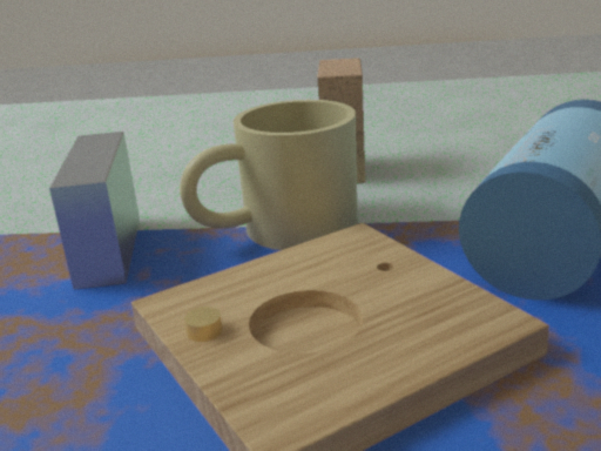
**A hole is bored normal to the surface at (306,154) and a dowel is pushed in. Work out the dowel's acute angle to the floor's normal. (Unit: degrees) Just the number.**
89

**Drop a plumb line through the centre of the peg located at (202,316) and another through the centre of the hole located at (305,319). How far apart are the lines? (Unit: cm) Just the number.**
5

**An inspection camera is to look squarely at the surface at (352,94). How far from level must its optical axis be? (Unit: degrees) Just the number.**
0

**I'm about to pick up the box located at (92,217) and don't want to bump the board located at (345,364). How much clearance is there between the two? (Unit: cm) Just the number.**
5

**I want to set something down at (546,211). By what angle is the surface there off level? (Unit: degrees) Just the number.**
90

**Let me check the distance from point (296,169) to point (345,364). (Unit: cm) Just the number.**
14

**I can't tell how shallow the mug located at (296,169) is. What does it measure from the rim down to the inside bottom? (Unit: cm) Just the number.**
7

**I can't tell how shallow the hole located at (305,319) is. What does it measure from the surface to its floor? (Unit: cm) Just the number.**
1

